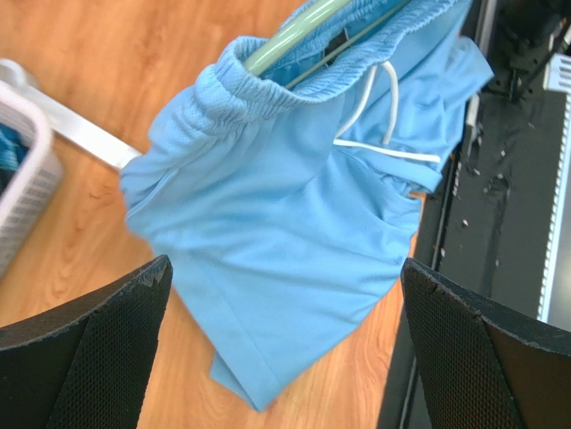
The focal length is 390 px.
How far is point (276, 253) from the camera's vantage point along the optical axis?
1.325 ft

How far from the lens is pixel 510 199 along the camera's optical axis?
44.4cm

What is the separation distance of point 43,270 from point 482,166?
517mm

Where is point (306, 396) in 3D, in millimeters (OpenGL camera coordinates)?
(23, -194, -410)

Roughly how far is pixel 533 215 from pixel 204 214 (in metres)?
0.37

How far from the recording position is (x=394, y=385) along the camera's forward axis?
16.33 inches

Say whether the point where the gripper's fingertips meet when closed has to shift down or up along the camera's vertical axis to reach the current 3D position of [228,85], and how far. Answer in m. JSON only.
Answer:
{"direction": "up", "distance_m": 0.088}

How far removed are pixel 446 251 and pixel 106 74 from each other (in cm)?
45.5

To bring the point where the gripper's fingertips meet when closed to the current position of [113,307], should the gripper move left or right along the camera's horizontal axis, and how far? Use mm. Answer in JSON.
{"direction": "left", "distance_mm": 45}

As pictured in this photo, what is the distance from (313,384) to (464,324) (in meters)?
0.35

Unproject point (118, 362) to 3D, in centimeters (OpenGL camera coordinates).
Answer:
(-4.4, -3.9, -10.1)

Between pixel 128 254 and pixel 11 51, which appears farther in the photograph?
pixel 11 51

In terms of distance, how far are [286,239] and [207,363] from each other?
160 mm

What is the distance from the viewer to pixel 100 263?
43.1cm

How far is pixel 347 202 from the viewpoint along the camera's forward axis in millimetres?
421

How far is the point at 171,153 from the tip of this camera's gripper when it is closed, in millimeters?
128

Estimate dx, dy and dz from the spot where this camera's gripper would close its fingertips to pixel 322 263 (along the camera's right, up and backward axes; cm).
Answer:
(3.8, -3.1, -25.9)

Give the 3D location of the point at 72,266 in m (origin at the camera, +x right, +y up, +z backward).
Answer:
(-0.238, -0.058, -0.429)

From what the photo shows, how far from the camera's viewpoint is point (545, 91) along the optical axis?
467mm

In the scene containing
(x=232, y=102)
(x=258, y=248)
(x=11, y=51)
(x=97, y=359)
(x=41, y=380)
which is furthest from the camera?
(x=11, y=51)

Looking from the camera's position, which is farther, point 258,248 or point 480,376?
point 258,248

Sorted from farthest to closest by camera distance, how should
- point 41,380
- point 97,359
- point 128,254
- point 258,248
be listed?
point 128,254 → point 258,248 → point 97,359 → point 41,380

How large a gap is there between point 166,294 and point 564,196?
48.3cm

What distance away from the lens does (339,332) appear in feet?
1.34

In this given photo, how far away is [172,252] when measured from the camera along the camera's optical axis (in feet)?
1.27

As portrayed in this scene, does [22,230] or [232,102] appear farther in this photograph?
[22,230]

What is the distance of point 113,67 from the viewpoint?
471 millimetres
